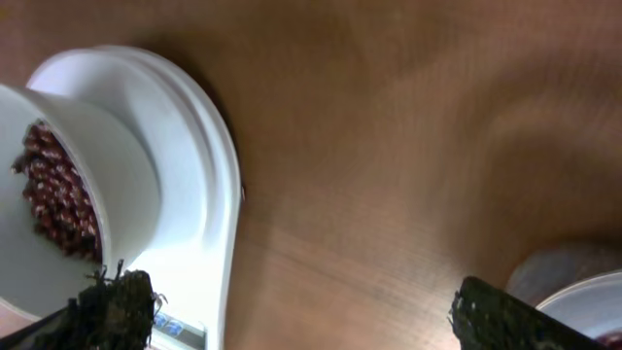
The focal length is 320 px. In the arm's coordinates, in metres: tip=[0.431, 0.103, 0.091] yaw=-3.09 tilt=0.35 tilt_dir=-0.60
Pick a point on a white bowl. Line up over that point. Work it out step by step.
White bowl: at (42, 275)
Where the gripper would land: (354, 200)
Error right in the picture ≈ -0.169 m
Error up in the picture ≈ -0.042 m
Picture right, in the arm's axes = (cos(yaw), sin(yaw)) = (cos(-3.09), sin(-3.09)) = (-0.999, -0.052)
Picture up, in the arm's axes = (-sin(yaw), cos(yaw)) = (0.052, -0.999)
Move = error right × picture right + error up × picture up = -0.169 × (-0.999, -0.052) + (-0.042) × (0.052, -0.999) = (0.167, 0.051) m
New position = tip + move = (0.431, 0.103) + (0.167, 0.051) = (0.598, 0.154) m
Distance to move = √(0.167² + 0.051²) = 0.175 m
Lined up already (within 0.02 m)? 0.175 ≥ 0.02, so no
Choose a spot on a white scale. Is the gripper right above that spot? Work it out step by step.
White scale: at (115, 77)
Where the gripper would land: (354, 200)
Error right in the picture ≈ -0.124 m
Error up in the picture ≈ 0.068 m
Picture right, in the arm's axes = (cos(yaw), sin(yaw)) = (cos(-3.09), sin(-3.09)) = (-0.999, -0.052)
Picture up, in the arm's axes = (-sin(yaw), cos(yaw)) = (0.052, -0.999)
Move = error right × picture right + error up × picture up = -0.124 × (-0.999, -0.052) + 0.068 × (0.052, -0.999) = (0.127, -0.061) m
New position = tip + move = (0.431, 0.103) + (0.127, -0.061) = (0.558, 0.042) m
Distance to move = √(0.127² + (-0.061)²) = 0.141 m
Lined up (within 0.02 m)? 0.141 ≥ 0.02, so no
